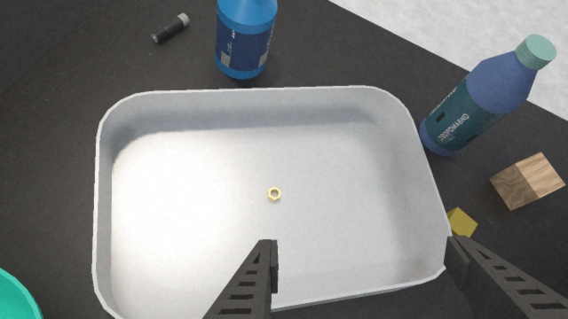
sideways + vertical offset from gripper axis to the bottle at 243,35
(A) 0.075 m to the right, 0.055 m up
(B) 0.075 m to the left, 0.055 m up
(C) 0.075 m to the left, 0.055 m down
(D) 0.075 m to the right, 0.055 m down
B
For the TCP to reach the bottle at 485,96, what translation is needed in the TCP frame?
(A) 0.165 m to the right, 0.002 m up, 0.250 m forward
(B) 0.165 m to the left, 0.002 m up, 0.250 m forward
A
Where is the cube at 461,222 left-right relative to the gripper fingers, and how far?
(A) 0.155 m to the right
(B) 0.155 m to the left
A
